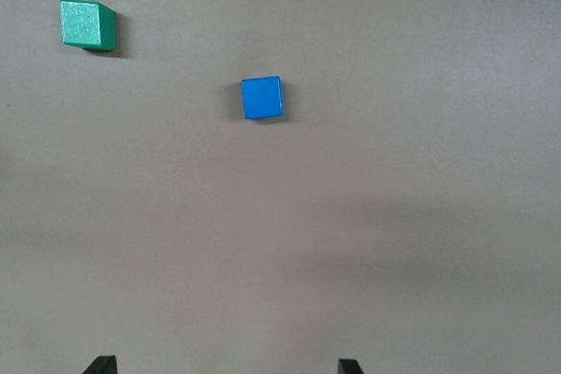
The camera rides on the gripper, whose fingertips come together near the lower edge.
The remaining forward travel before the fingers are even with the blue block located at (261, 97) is 34.5 cm.
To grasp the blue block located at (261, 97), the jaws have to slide right.
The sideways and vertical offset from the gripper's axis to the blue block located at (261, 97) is 2.0 cm to the right and 19.4 cm up.
